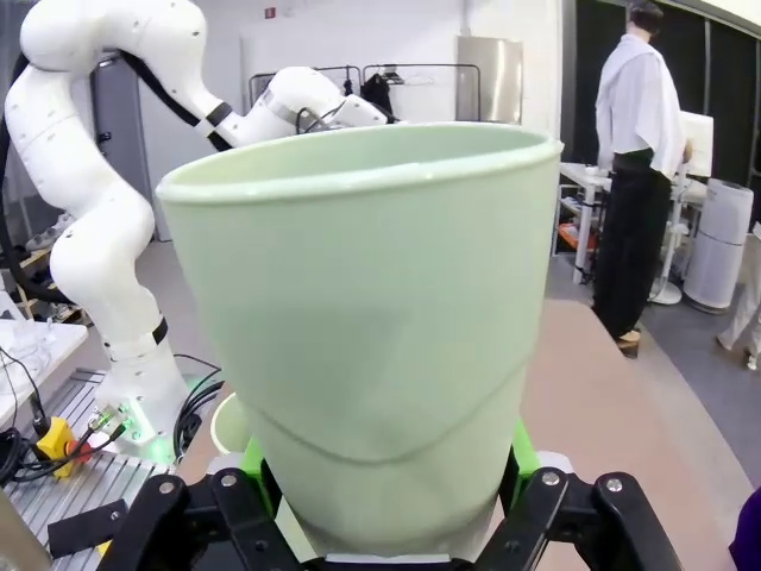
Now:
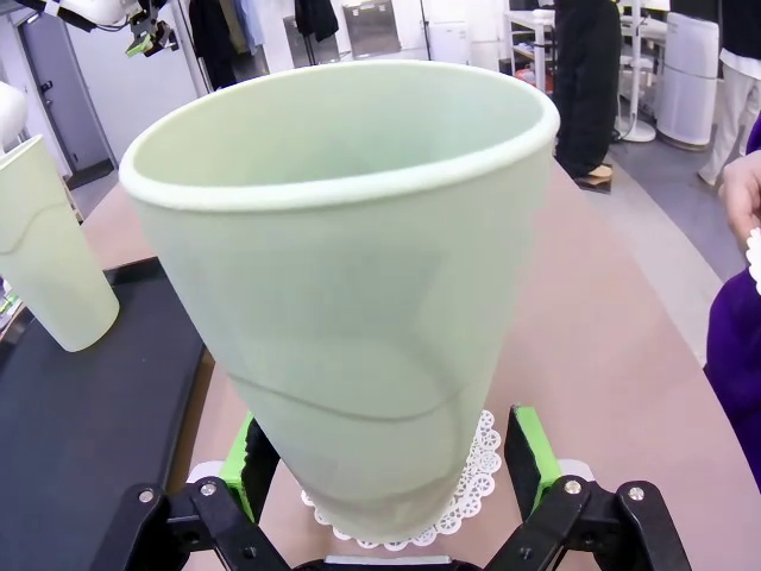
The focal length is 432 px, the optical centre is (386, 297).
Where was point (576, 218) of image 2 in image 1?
[678, 478]
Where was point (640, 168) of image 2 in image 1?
[664, 331]
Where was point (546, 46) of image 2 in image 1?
[594, 206]
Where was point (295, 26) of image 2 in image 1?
hidden
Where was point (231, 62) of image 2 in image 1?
hidden
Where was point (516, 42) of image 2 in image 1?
[564, 195]
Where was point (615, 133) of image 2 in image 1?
[645, 295]
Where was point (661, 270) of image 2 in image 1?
[678, 437]
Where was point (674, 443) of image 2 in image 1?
out of view
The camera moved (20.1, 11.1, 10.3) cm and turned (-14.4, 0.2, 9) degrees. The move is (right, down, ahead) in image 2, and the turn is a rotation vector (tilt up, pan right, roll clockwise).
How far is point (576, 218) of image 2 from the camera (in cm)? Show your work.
In image 1: (678, 478)
Lens distortion: too large to triangulate
Depth by eye ≈ 30.8 cm
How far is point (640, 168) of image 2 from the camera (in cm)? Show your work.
In image 1: (664, 331)
Lens distortion: too large to triangulate
Depth by eye ≈ 199.3 cm
